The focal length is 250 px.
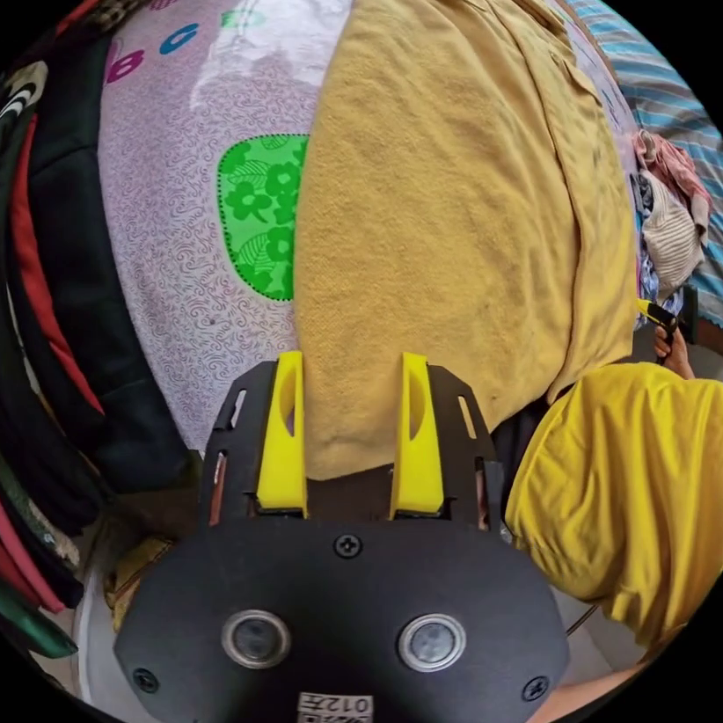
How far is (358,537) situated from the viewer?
49 mm

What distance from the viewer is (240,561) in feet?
0.134

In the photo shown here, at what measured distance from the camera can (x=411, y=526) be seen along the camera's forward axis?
0.052m

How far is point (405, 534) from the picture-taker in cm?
5.0

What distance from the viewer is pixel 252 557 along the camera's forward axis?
4.2 centimetres

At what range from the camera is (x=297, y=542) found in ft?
0.154

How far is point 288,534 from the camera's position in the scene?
0.048 meters
